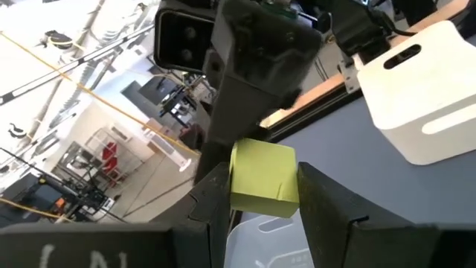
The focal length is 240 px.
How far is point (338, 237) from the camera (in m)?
0.067
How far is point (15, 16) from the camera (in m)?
2.659
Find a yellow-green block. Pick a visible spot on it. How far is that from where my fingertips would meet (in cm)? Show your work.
Where the fingertips would meet: at (262, 178), depth ≈ 11.0 cm
Yellow-green block: at (264, 179), depth ≈ 10.0 cm
Ahead = object depth − fingertip depth = 10.0 − 11.0 = -1.0 cm
Right of the fingertips ≈ 0.0 cm
Down from the fingertips ≈ -0.1 cm
Total distance = √(ahead² + right² + down²) = √((-1.0)² + 0.0² + (-0.1)²) = 1.0 cm
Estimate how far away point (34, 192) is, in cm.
210.3
